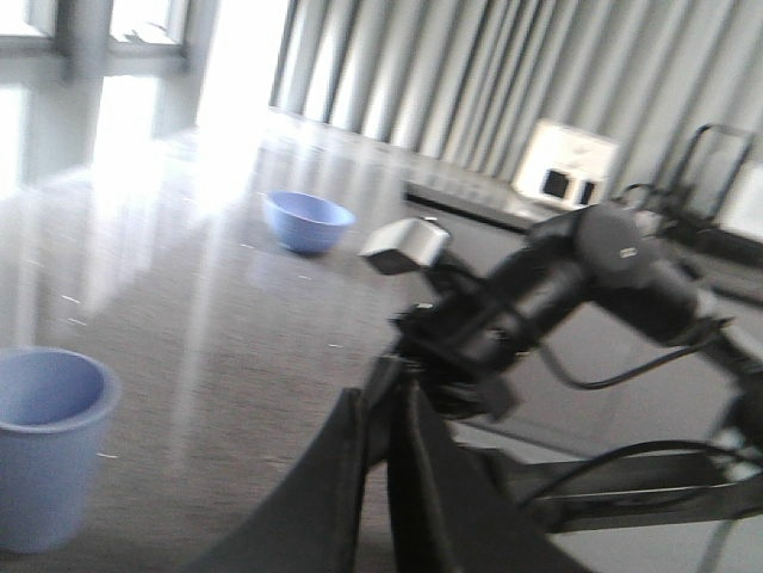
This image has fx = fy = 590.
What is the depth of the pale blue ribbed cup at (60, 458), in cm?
37.7
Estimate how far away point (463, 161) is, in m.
2.24
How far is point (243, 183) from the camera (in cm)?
120.1
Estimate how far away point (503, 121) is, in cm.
218.6
